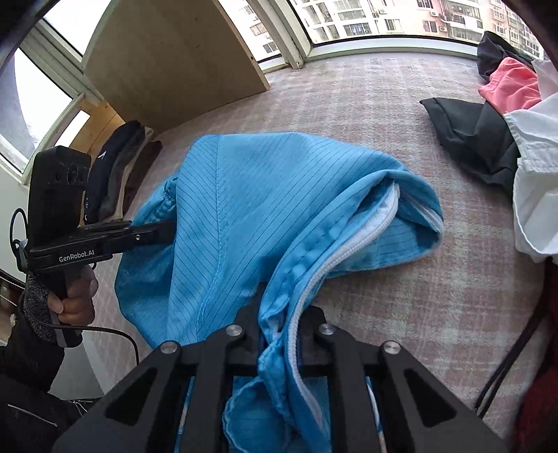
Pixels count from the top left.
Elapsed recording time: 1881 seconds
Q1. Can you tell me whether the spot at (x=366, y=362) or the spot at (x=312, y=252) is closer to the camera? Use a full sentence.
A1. Of the spot at (x=366, y=362) and the spot at (x=312, y=252), the shallower in depth is the spot at (x=366, y=362).

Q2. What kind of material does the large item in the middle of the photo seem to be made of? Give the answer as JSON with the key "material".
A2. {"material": "fabric"}

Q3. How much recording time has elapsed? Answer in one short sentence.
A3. The elapsed recording time is 1881 seconds.

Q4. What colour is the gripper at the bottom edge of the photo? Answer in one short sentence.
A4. The gripper is black.

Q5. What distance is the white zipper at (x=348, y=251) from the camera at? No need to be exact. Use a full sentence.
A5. The image puts the white zipper at (x=348, y=251) at a depth of 94 millimeters.

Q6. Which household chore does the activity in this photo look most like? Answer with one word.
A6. Folding

